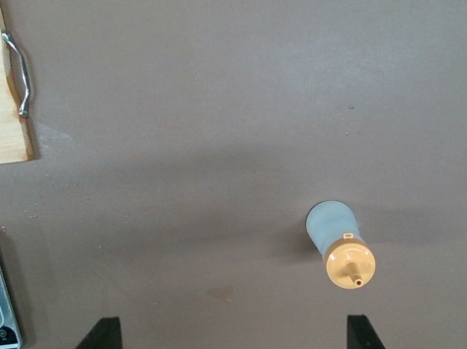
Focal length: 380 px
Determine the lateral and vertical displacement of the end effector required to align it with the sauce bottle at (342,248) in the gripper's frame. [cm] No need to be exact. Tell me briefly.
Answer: Go 10 cm to the right and 4 cm down.
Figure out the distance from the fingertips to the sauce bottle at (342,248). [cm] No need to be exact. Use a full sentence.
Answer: The separation between the fingertips and the sauce bottle at (342,248) measures 26 cm.
